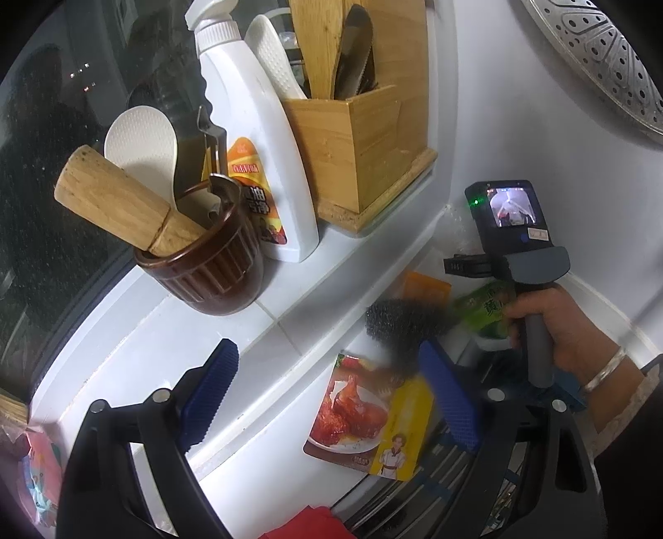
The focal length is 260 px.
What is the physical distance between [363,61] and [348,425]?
0.332m

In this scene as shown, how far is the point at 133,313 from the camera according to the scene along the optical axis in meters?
0.222

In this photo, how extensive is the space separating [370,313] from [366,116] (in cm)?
21.8

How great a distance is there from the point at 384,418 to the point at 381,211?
21.6cm

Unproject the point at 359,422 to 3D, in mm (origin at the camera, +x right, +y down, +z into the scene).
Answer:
(34, 159, 245)

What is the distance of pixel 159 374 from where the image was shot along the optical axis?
0.627 feet

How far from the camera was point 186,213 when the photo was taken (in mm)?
193

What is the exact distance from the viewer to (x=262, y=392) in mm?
247

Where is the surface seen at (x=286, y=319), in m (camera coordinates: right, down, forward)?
(-0.036, 0.037, 0.219)

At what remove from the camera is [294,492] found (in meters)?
0.205

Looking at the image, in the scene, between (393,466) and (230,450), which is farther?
(230,450)

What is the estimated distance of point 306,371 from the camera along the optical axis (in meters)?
0.267

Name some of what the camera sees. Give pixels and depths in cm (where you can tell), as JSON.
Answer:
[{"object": "scourer", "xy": [402, 324], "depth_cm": 28.6}, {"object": "chicken snack wrapper", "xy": [369, 419], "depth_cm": 24.6}, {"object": "metal steamer plate", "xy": [601, 54]}, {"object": "white spray bottle", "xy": [253, 166], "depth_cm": 16.9}, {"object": "sink rack", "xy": [456, 489]}, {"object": "wooden utensil holder", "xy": [356, 137], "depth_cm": 16.0}]

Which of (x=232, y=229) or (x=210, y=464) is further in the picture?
(x=210, y=464)

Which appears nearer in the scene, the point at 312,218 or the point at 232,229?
the point at 232,229

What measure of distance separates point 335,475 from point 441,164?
413 mm

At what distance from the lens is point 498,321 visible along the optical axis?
0.905ft

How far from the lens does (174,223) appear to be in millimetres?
155
